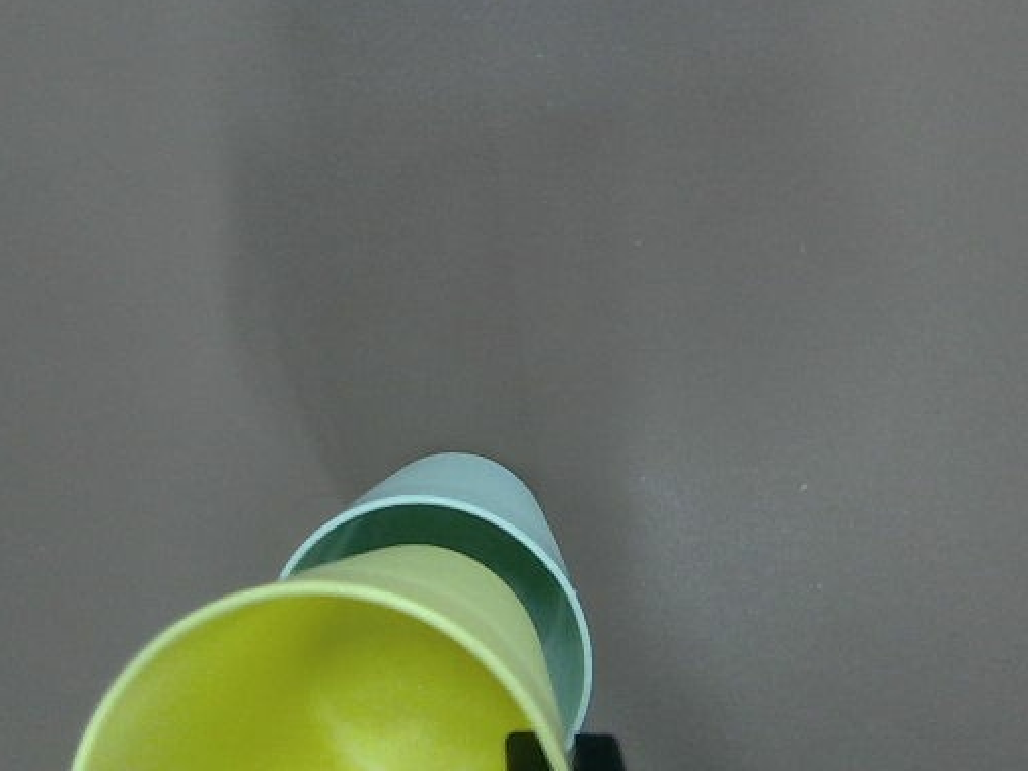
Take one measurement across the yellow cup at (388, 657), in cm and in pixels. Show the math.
Real size ~ 7.4 cm
Opposite edges: (136, 657), (542, 657)
Size in the image = 542 - 136 = 406 px
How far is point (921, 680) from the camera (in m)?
0.29
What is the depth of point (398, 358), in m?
0.29
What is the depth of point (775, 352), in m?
0.29
